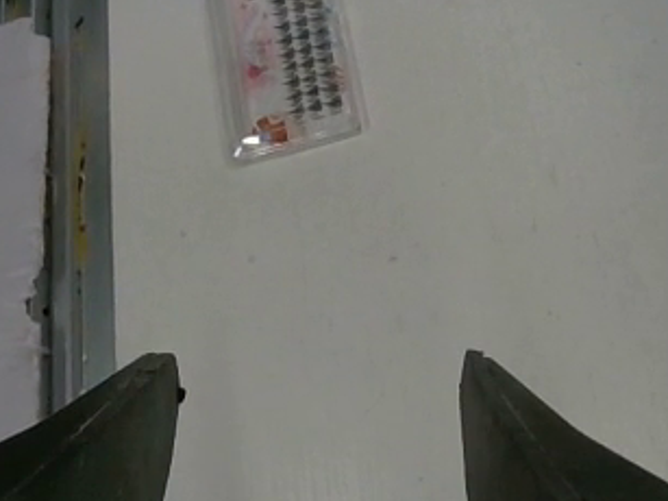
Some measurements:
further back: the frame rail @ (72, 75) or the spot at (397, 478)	the frame rail @ (72, 75)
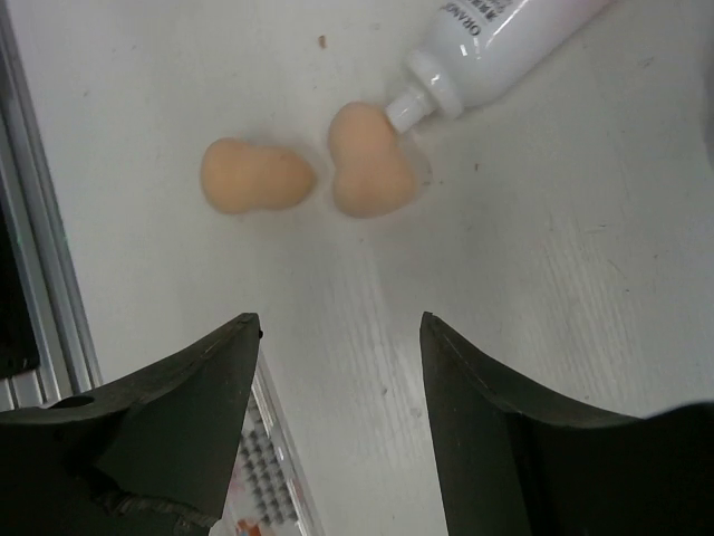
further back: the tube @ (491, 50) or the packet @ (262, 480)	the packet
